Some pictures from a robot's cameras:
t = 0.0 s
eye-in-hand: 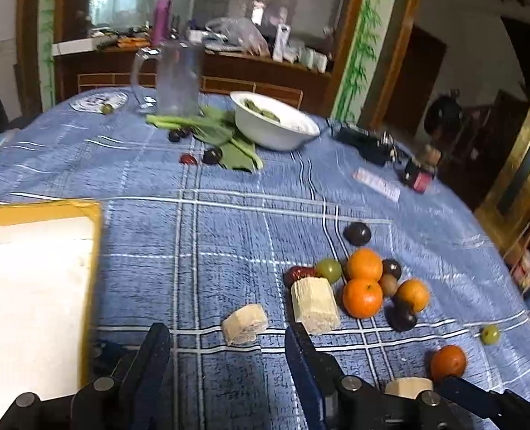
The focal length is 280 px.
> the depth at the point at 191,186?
0.298 metres
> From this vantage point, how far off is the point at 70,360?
0.126 metres
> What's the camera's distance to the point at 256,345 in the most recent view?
0.175 metres
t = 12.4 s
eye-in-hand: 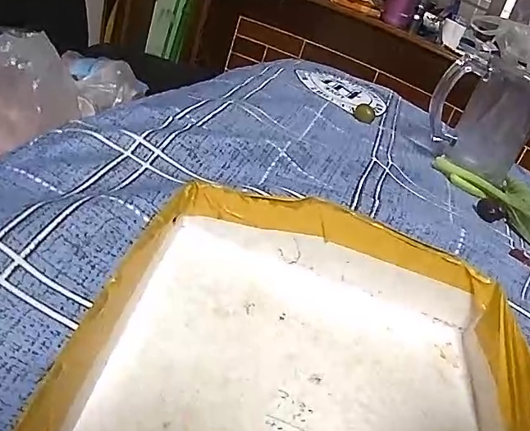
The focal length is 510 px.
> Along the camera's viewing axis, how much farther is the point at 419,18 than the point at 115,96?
0.245 metres
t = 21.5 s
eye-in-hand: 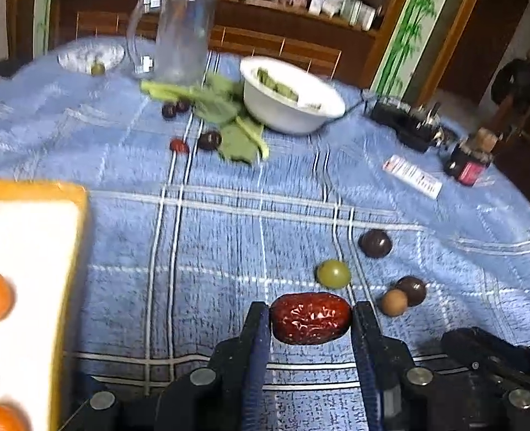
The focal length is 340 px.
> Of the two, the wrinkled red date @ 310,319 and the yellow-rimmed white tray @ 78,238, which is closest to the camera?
the wrinkled red date
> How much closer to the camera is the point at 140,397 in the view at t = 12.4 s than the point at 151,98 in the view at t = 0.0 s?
0.267 metres
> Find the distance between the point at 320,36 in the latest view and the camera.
1.000 metres
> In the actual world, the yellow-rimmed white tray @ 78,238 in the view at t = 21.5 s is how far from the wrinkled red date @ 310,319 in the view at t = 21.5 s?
0.159 metres
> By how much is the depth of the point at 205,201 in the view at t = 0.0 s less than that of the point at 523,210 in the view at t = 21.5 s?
0.126 metres
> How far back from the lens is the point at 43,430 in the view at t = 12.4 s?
0.125 metres
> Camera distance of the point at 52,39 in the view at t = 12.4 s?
1.109 metres
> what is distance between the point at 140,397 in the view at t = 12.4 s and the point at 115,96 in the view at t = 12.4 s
0.857 metres
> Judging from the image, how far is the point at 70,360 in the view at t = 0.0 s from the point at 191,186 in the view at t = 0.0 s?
0.215 metres
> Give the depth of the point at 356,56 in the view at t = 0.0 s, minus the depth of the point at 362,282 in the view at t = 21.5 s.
0.851 metres
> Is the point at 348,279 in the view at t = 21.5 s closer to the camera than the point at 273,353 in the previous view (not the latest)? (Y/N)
N
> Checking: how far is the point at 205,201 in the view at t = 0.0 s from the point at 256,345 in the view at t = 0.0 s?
0.158 metres
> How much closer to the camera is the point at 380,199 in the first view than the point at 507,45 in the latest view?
2.975 metres
